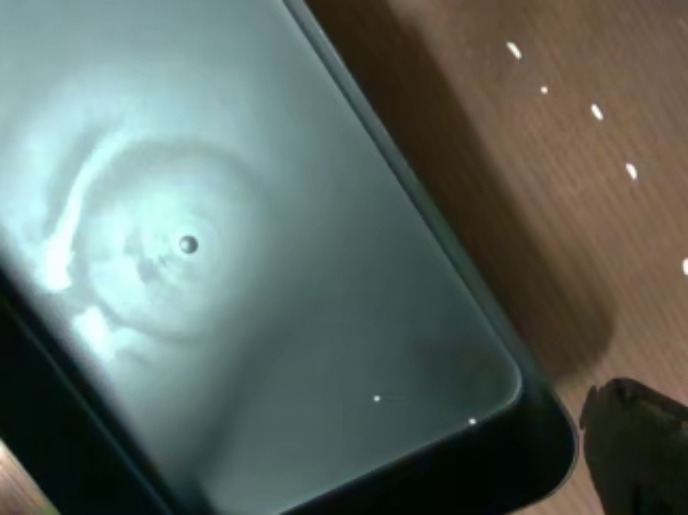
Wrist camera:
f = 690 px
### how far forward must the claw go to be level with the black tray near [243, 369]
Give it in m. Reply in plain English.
Only counting the approach direction, the black tray is forward of the fingertip plane by 0.151 metres.

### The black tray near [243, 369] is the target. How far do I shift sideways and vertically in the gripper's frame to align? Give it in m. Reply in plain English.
Aligning the claw with the black tray near [243, 369] in the gripper's own frame takes 0.005 metres left and 0.125 metres down.

